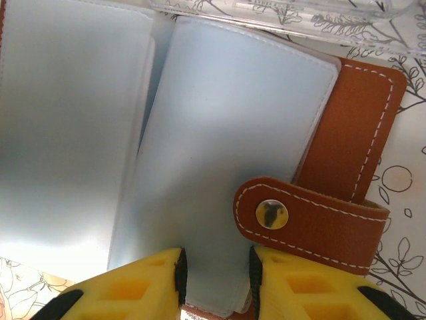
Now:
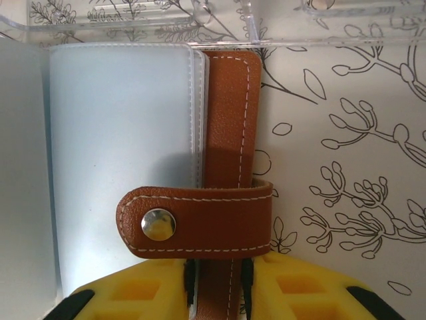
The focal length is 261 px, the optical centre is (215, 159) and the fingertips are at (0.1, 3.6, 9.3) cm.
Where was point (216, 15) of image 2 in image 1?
[390, 15]
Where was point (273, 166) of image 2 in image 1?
[412, 186]
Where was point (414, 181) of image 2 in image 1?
out of view
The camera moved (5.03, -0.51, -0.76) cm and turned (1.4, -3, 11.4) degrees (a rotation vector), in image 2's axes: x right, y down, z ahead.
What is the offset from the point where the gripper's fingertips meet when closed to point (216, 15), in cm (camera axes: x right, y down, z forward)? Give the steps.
In image 1: (390, 15)
Lens distortion: small
With the camera's turn undone = (390, 15) rotated by (-1.4, 3, -11.4) degrees = (375, -15)
Disparity in x = 375 - 216 = 159 px
Pixels from centre = 375 - 215 = 160 px
Depth = (focal length * move right - pixels from centre * move ahead) / disparity = (261 * 5.03 - 160 * (-0.76)) / 159 = (1312.83 - (-121.6)) / 159 = 1434.43 / 159 = 9.0 cm
Right of the camera = (x - centre x) * depth / focal length = (216 - 215) * 9.0 / 261 = 0.0 cm
Down from the camera = (y - centre y) * depth / focal length = (15 - 159) * 9.0 / 261 = -5.0 cm
From the fingertips = (right, down, depth) - fingertips = (0.0, -5.0, 9.0) - (0.1, 3.6, 9.3) = (-0.1, -8.6, -0.3) cm
If I closed now, would that point be between the fingertips? no
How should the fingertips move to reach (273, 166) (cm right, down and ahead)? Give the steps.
In image 1: (412, 186)
Lens distortion: small
With the camera's turn undone = (412, 186) rotated by (-1.4, 3, -11.4) degrees = (437, 151)
Disparity in x = 437 - 273 = 164 px
Pixels from centre = 437 - 215 = 222 px
Depth = (focal length * move right - pixels from centre * move ahead) / disparity = (261 * 5.03 - 222 * (-0.76)) / 164 = (1312.83 - (-168.72)) / 164 = 1481.55 / 164 = 9.0 cm
Right of the camera = (x - centre x) * depth / focal length = (273 - 215) * 9.0 / 261 = 2.0 cm
Down from the camera = (y - centre y) * depth / focal length = (166 - 159) * 9.0 / 261 = 0.2 cm
From the fingertips = (right, down, depth) - fingertips = (2.0, 0.2, 9.0) - (0.1, 3.6, 9.3) = (1.9, -3.4, -0.3) cm
If I closed now, would that point be between the fingertips? no
